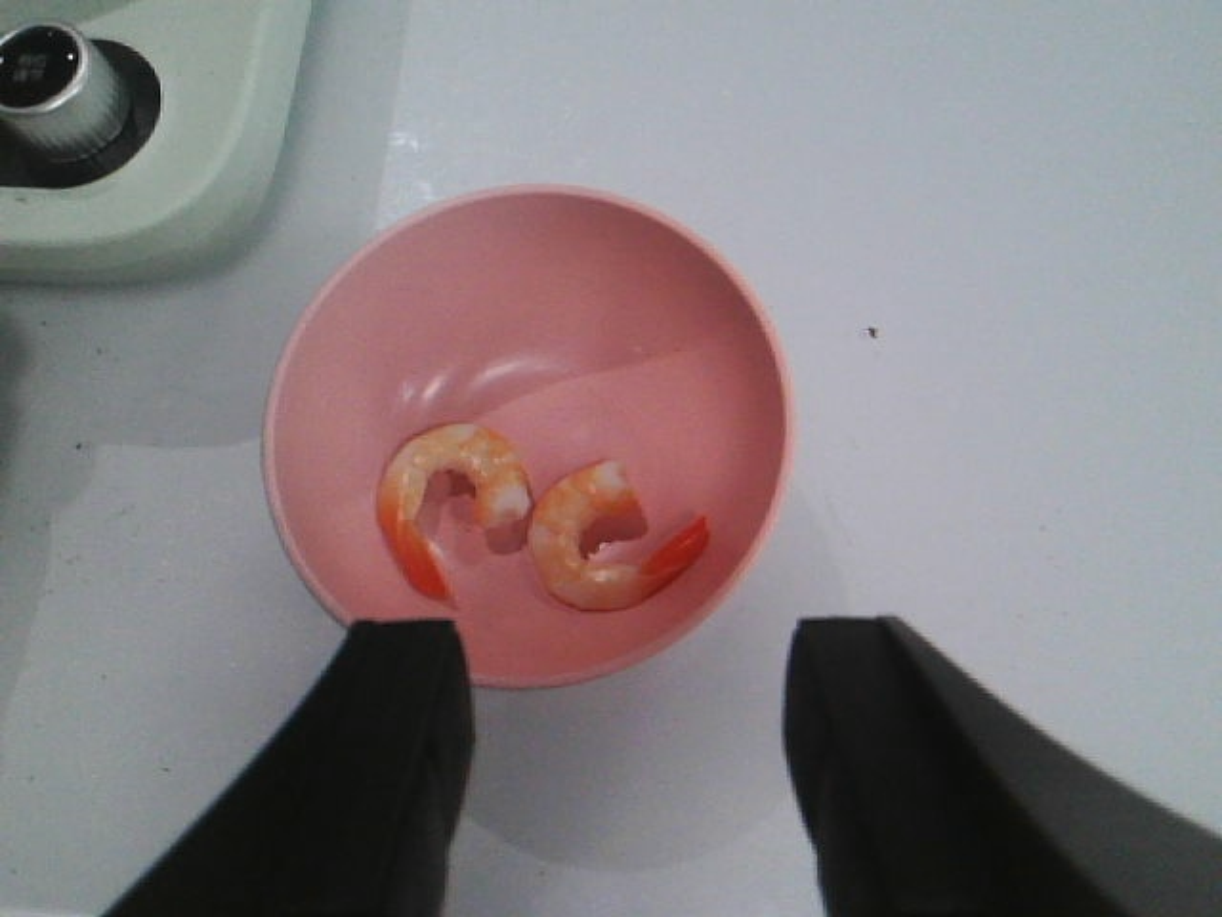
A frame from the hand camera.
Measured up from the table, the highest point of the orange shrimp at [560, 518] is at 0.9 inches.
